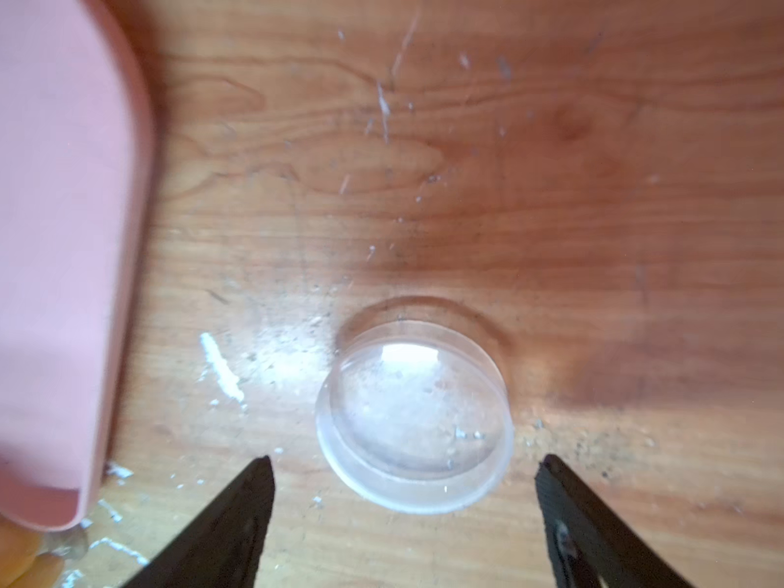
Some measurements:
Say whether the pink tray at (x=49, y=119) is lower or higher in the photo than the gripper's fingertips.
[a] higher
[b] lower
[a] higher
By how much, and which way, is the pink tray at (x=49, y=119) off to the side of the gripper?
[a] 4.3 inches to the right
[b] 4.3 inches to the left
[b] 4.3 inches to the left
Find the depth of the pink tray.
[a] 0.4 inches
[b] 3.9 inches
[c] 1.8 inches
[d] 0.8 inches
[b] 3.9 inches
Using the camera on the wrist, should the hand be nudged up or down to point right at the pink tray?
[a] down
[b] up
[b] up
